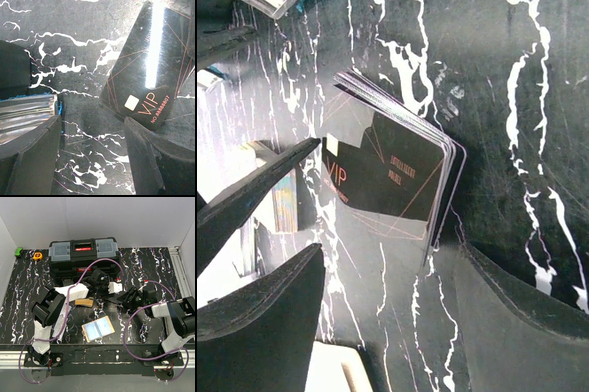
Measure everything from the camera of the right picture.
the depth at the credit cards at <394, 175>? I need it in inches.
6.3 in
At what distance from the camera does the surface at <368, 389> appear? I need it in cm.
23.4 cm
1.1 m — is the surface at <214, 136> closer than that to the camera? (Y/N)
Y
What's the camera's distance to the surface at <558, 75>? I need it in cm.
10.8 cm
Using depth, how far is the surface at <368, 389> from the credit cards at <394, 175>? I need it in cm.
14.9 cm
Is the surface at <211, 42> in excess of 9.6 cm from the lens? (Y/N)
Y
